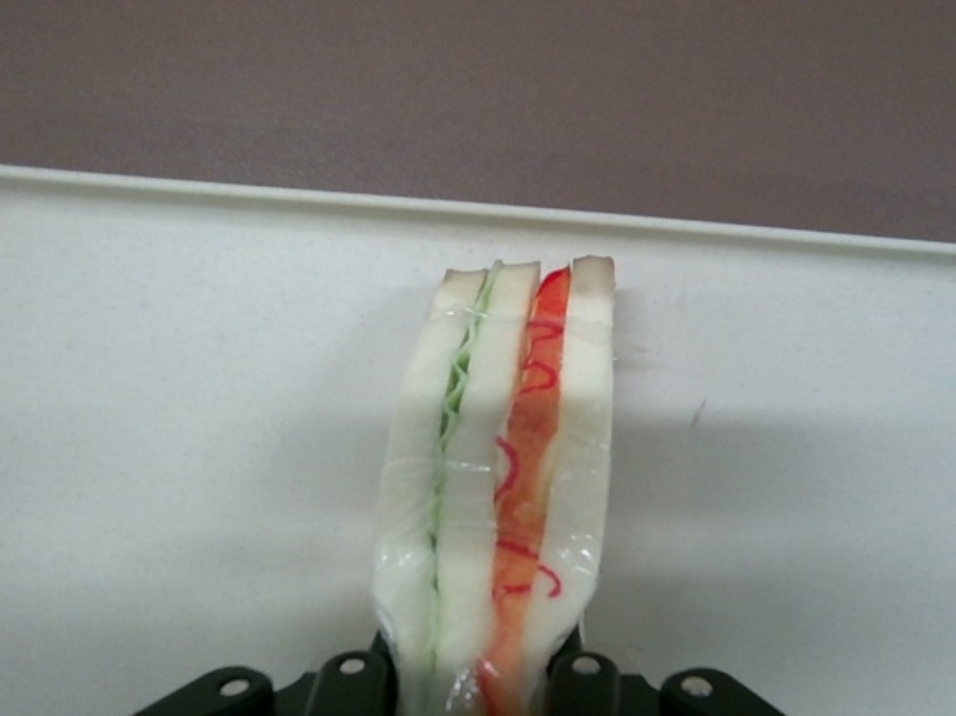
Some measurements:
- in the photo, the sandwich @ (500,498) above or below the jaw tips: above
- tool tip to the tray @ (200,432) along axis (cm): 4.0
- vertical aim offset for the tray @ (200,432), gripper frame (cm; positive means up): +3.9
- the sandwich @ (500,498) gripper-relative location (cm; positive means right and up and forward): [+0.5, +4.0, -3.1]
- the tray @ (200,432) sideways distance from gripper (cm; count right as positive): -9.0
